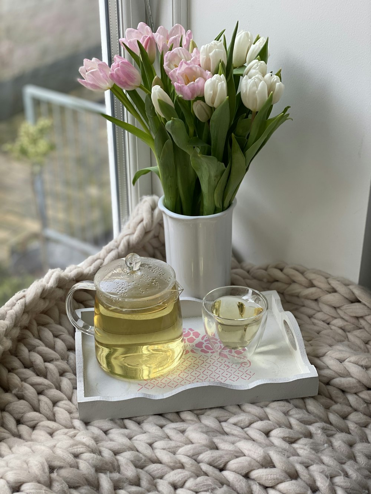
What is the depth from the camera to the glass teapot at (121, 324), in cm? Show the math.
Opposite edges: (130, 253), (130, 379)
Actual size across the line of sight ≈ 16.2 cm
Size in pixels = 379 - 253 = 126 px
Focal length ≈ 530 px
Depth = focal length · actual size / size in pixels = 530 · 16.2 / 126 = 68.1 cm
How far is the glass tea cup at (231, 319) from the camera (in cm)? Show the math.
Opposite edges: (235, 285), (235, 362)
Actual size across the line of sight ≈ 10.4 cm
Size in pixels = 362 - 285 = 77 px
Depth = focal length · actual size / size in pixels = 530 · 10.4 / 77 = 71.6 cm
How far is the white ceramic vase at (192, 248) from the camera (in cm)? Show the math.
Opposite edges: (161, 197), (229, 284)
Actual size across the line of sight ≈ 16.7 cm
Size in pixels = √((229 - 161)² + (284 - 197)²) = 110 px
Depth = focal length · actual size / size in pixels = 530 · 16.7 / 110 = 80.5 cm
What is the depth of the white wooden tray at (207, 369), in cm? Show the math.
Opposite edges: (76, 367), (303, 341)
Actual size across the line of sight ≈ 29.4 cm
Size in pixels = √((303 - 76)² + (367 - 341)²) = 228 px
Depth = focal length · actual size / size in pixels = 530 · 29.4 / 228 = 68.3 cm
